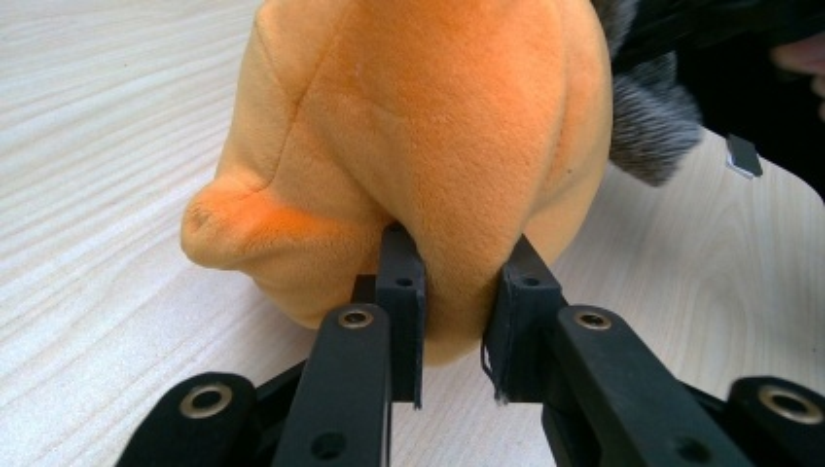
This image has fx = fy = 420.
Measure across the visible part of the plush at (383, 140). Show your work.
True span: about 9.1 cm
Edges: (237, 88), (585, 214)
Span in the image = sqrt((585 - 237)^2 + (214 - 88)^2) = 370 px
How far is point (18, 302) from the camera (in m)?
0.139
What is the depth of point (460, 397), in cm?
15.3
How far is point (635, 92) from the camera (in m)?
0.156
